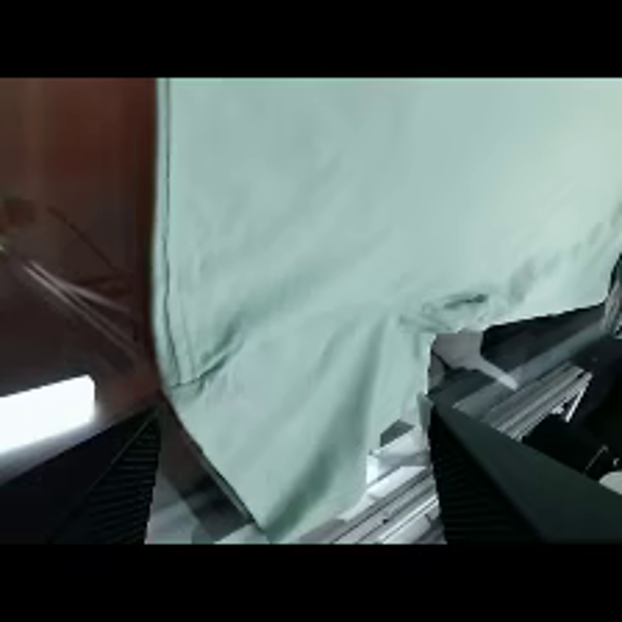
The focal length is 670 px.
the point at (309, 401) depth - 378 mm
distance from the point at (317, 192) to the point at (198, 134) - 79 mm
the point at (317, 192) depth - 295 mm
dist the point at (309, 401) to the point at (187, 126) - 195 mm
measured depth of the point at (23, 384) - 230 mm
